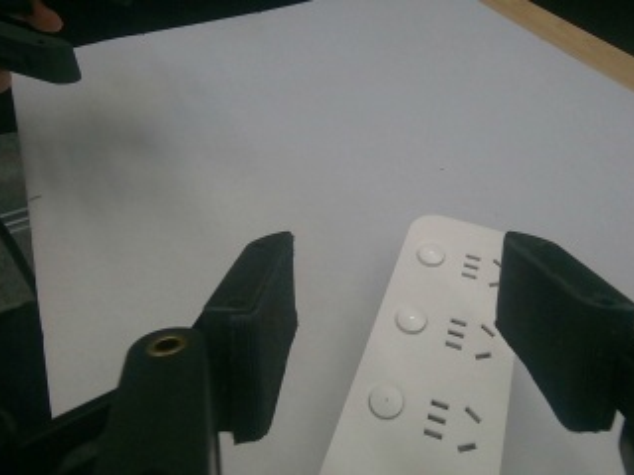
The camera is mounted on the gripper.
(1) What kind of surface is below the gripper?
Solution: A plain, pale grey-white flat surface
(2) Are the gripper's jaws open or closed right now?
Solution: The gripper is open, with a wide gap between its jaws.
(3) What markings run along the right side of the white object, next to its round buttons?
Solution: Groups of dark socket slots
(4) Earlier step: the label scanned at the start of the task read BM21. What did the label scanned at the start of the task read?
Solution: The label read BM21.
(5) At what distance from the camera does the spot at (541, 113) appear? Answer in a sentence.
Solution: The spot at (541, 113) sits 37.3 centimetres from the camera.
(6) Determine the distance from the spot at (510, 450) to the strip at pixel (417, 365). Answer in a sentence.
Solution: The distance separating the spot at (510, 450) and the strip at pixel (417, 365) is roughly 6.4 centimetres.
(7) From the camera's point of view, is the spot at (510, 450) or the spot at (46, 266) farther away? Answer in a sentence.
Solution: As for the spot at (46, 266) and the spot at (510, 450), the farther away is the spot at (46, 266).
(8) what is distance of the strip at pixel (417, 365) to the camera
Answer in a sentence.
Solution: The z-distance from the camera to the strip at pixel (417, 365) is 19.5 centimetres.
